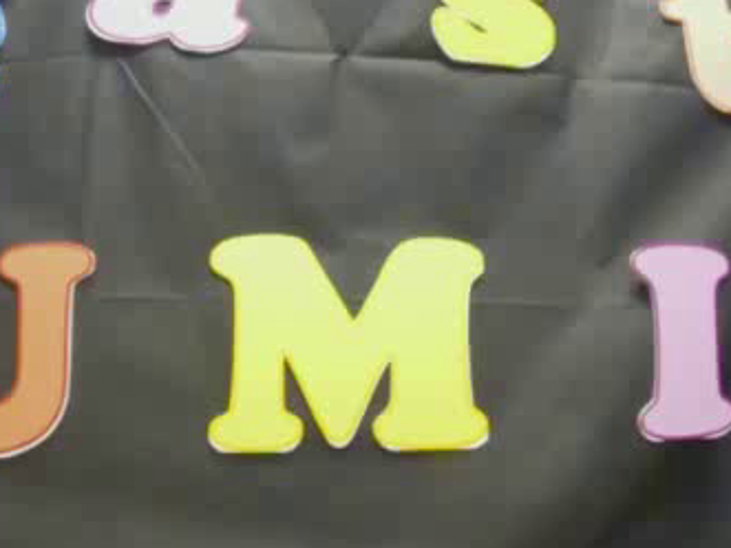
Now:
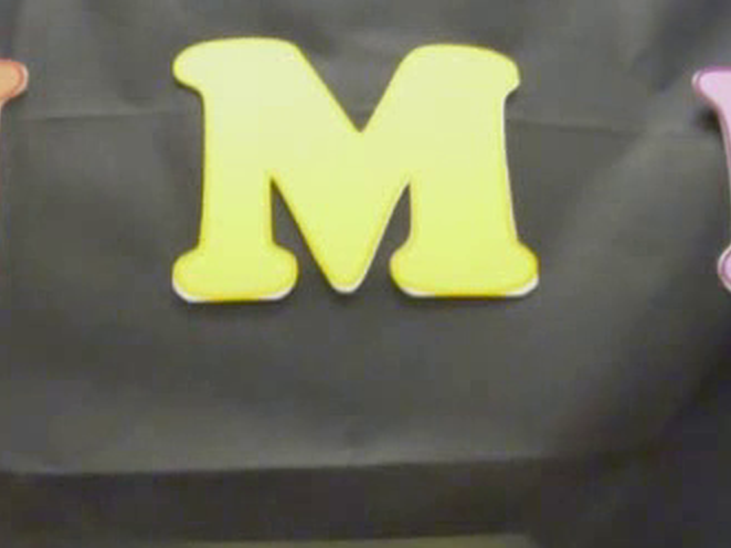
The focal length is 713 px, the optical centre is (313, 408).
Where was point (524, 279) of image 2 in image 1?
[477, 436]
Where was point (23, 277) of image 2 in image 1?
[93, 424]
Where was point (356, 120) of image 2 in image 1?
[351, 308]
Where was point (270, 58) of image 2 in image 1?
[286, 253]
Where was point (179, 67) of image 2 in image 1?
[215, 259]
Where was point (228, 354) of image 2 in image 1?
[249, 490]
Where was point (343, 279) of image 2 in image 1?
[337, 437]
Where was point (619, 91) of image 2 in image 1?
[567, 270]
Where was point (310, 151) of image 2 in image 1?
[314, 335]
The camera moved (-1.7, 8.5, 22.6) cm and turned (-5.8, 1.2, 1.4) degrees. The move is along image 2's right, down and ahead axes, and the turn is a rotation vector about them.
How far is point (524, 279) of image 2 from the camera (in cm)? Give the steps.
Same point in image 1: (477, 436)
Lens distortion: too large to triangulate
Estimated depth ≈ 65.2 cm
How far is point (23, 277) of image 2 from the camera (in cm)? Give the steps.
Same point in image 1: (93, 424)
Lens distortion: too large to triangulate
Estimated depth ≈ 60.9 cm
